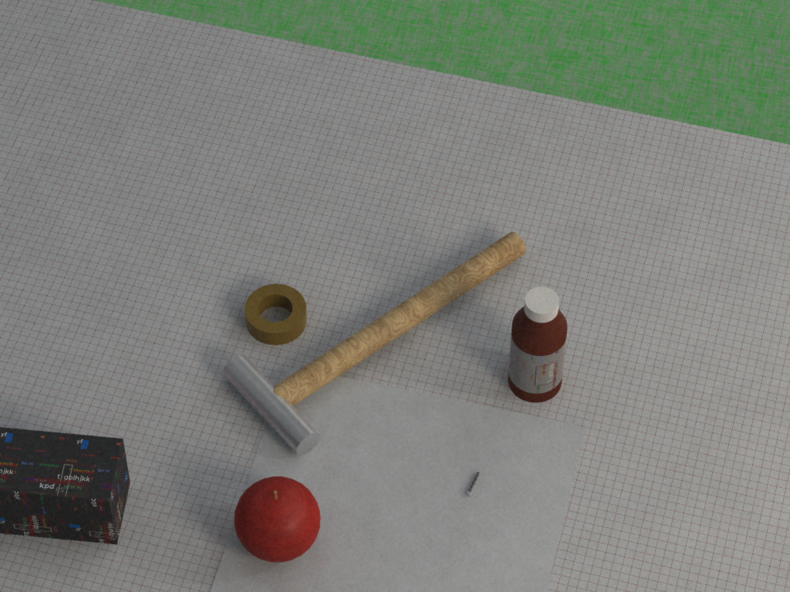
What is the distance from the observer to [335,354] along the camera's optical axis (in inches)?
83.24

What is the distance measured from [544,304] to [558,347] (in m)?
0.049

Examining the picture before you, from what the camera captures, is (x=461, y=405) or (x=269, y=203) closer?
(x=461, y=405)

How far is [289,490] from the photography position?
6.491ft

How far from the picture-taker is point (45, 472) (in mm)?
1984

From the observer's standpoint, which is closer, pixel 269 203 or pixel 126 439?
pixel 126 439

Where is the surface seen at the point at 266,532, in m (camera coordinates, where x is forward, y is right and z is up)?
(1.964, -0.109, -0.200)

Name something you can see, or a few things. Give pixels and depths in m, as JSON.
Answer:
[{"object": "hammer", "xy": [360, 346], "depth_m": 2.122}]

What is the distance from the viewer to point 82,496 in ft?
6.459

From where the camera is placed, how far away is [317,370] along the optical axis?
2.104 m

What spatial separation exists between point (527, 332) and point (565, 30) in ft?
4.911

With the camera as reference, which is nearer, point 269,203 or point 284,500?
point 284,500

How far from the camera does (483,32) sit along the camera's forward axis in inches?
136.53

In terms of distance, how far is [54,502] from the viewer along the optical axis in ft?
6.487

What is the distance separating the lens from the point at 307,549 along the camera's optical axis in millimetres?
1994

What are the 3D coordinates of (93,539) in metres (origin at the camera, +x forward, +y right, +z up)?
(2.020, -0.262, -0.212)

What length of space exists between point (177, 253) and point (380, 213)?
20.0 cm

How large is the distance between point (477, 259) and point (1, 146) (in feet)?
1.624
